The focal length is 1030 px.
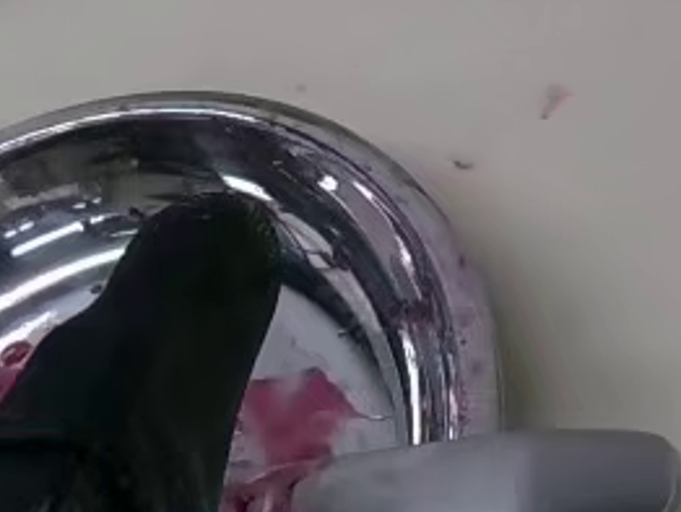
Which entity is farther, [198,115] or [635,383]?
[198,115]

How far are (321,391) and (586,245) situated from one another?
0.051 m

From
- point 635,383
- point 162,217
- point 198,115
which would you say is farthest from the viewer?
point 198,115

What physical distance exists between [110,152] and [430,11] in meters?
0.075

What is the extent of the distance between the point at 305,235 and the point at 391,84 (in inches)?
2.06

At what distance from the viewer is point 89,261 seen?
0.666 feet

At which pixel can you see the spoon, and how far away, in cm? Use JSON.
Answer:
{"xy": [466, 495], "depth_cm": 12.0}

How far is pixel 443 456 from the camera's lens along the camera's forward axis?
4.98 inches

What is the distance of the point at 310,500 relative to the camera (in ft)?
0.439

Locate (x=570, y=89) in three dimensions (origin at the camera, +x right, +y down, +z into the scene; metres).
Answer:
(0.045, -0.033, 0.196)

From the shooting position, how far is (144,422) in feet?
0.242

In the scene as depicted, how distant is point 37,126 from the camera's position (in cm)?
20.2

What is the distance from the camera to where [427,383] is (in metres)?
0.145

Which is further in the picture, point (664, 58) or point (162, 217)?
point (664, 58)

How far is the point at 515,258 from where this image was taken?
0.177 meters

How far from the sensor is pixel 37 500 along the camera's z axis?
0.212ft

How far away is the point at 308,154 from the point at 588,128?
55mm

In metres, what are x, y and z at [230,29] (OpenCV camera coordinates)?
(-0.025, -0.052, 0.241)
